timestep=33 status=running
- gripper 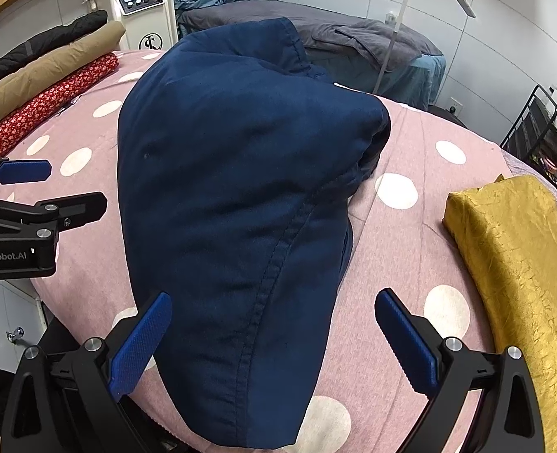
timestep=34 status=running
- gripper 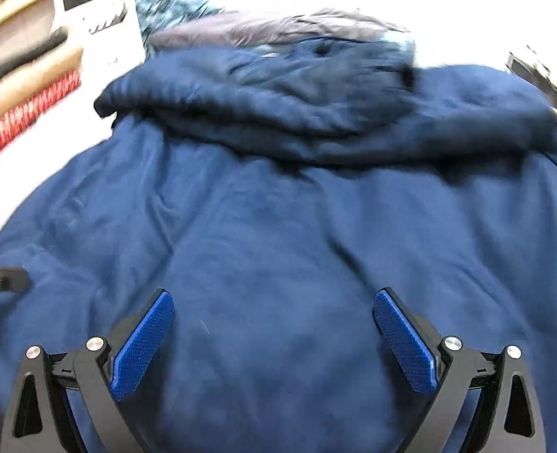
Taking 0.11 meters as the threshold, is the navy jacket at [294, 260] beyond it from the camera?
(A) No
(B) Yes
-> B
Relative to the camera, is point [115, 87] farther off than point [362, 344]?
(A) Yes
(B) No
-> A
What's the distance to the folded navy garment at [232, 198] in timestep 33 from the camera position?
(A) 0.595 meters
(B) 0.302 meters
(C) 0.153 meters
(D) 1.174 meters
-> C
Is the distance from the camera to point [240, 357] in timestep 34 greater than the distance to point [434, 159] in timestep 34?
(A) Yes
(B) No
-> B
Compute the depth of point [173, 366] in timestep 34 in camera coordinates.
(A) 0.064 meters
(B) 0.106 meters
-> B
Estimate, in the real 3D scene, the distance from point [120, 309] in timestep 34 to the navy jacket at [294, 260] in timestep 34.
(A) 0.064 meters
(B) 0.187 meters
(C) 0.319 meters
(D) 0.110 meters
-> D
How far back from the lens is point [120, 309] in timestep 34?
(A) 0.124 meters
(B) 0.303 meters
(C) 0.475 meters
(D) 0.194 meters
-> A
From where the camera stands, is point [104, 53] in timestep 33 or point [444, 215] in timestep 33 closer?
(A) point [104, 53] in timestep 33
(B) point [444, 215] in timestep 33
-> B
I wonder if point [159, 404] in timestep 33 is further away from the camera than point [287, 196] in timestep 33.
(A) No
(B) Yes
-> B
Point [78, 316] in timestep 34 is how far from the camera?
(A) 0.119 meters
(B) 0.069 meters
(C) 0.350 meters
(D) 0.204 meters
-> A
